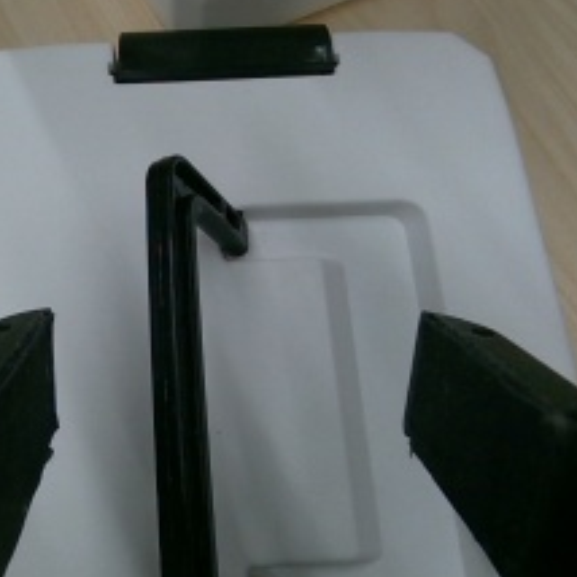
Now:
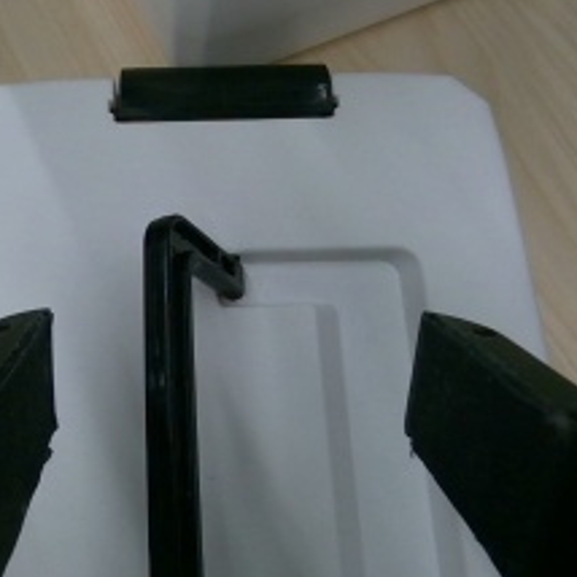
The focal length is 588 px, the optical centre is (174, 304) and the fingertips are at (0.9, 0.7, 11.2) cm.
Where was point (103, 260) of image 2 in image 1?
[106, 221]
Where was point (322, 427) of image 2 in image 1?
[331, 382]
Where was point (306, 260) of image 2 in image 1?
[310, 215]
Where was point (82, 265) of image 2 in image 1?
[85, 225]
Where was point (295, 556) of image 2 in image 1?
[306, 511]
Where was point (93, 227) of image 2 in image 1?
[95, 186]
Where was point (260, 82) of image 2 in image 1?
[259, 41]
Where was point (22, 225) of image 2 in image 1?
[23, 187]
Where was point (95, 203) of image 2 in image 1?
[97, 164]
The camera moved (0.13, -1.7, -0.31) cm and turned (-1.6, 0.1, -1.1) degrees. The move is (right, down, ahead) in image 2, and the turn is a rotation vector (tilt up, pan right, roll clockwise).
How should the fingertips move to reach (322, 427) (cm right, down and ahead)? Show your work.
Match in image 1: (331, 382)
Lens distortion: small
With the camera's turn undone = (331, 382) rotated by (1.6, -0.1, 1.1) degrees = (328, 368)
Shift in y = 368 - 427 = -59 px
Pixels from centre = 368 - 304 = 64 px
Depth = (focal length * move down - pixels from centre * move ahead) / shift = (588 * (-1.7) - 64 * (-0.31)) / (-59) = (-999.6 - (-19.84)) / (-59) = -979.76 / (-59) = 16.6 cm
Right of the camera = (x - centre x) * depth / focal length = (322 - 174) * 16.6 / 588 = 4.2 cm
Down from the camera = (y - centre y) * depth / focal length = (427 - 304) * 16.6 / 588 = 3.5 cm
Offset = (right, down, depth) - fingertips = (4.2, 3.5, 16.6) - (0.9, 0.7, 11.2) = (3.3, 2.8, 5.4) cm
If I closed now, would that point be between the fingertips? no
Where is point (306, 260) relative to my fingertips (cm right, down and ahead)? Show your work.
Match in image 1: (310, 215)
Lens distortion: small
With the camera's turn undone = (310, 215) rotated by (1.6, -0.1, 1.1) degrees = (311, 201)
Shift in y = 201 - 260 = -59 px
Pixels from centre = 201 - 304 = -103 px
Depth = (focal length * move down - pixels from centre * move ahead) / shift = (588 * (-1.7) - (-103) * (-0.31)) / (-59) = (-999.6 - 31.93) / (-59) = -1031.53 / (-59) = 17.5 cm
Right of the camera = (x - centre x) * depth / focal length = (306 - 174) * 17.5 / 588 = 3.9 cm
Down from the camera = (y - centre y) * depth / focal length = (260 - 304) * 17.5 / 588 = -1.3 cm
Offset = (right, down, depth) - fingertips = (3.9, -1.3, 17.5) - (0.9, 0.7, 11.2) = (3.0, -2.0, 6.3) cm
If I closed now, would that point be between the fingertips? no
